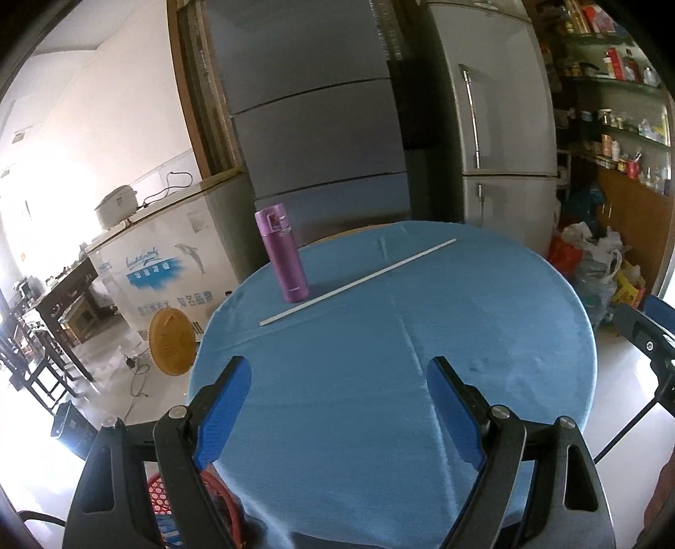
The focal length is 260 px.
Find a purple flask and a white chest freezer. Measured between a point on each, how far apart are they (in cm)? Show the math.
Purple flask: at (283, 254), depth: about 51.3 cm
White chest freezer: at (165, 262), depth: about 107.9 cm
Difference in the image plane: about 74.7 cm
Depth difference = 107.9 - 51.3 = 56.6 cm
Straight-line distance = sqrt(difference in the image plane^2 + depth difference^2) = sqrt(74.7^2 + 56.6^2) = 93.7 cm
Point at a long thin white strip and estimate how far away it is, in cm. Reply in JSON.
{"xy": [359, 281], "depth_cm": 58.9}
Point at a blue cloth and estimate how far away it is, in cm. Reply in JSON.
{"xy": [485, 321], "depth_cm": 40.4}
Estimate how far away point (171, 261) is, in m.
1.075
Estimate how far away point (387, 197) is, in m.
0.865
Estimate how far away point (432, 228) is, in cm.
75.3
